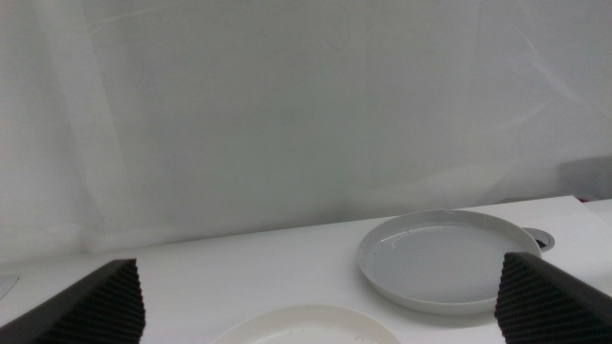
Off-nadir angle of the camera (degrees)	72°
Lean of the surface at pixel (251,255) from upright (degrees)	90°
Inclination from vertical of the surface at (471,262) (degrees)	89°
